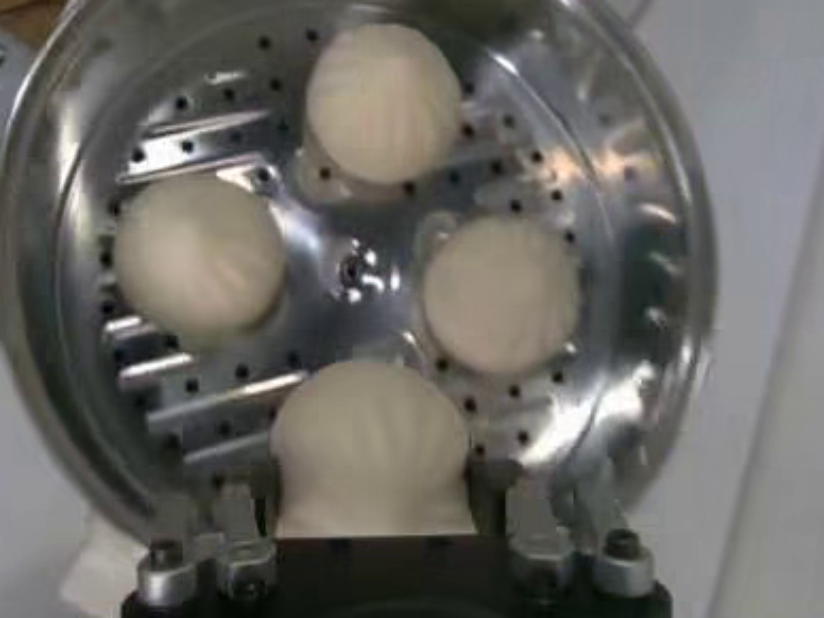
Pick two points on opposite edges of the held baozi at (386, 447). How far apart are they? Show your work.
Actual size ≈ 6.4 cm
Endpoints: (278, 454), (468, 443)
Size in the image = √((468 - 278)² + (454 - 443)²) = 190 px
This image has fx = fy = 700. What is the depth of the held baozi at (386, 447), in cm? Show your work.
Depth = focal length × actual size / size in the image = 700 × 6.4 / 190 = 23.6 cm
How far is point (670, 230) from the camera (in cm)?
31.5
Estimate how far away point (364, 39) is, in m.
0.316
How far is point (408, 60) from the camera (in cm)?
31.4
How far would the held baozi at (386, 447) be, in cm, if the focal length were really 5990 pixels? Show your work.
Depth = focal length × actual size / size in the image = 5990 × 6.4 / 190 = 201.8 cm
